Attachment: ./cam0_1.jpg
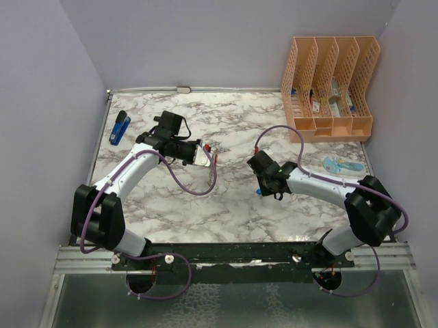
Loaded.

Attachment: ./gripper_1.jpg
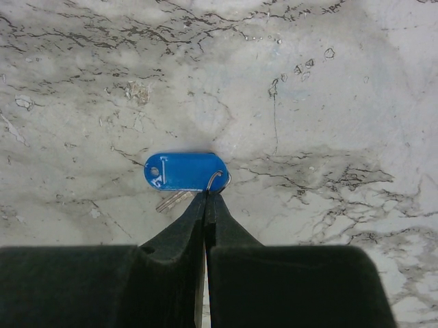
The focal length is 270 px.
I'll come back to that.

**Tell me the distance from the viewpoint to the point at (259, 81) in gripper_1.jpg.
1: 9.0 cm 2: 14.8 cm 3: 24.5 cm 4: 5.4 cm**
2: 14.8 cm

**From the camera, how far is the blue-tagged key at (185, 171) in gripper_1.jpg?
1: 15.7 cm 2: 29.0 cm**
1: 15.7 cm

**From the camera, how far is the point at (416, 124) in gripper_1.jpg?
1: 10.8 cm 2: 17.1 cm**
2: 17.1 cm

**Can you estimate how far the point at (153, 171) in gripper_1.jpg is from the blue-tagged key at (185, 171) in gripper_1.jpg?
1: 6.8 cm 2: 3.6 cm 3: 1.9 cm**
3: 1.9 cm

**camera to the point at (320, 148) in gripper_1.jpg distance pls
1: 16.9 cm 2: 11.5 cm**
1: 16.9 cm

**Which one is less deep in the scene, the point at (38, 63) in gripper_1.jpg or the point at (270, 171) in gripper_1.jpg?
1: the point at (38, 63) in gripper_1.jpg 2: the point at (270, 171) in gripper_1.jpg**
1: the point at (38, 63) in gripper_1.jpg

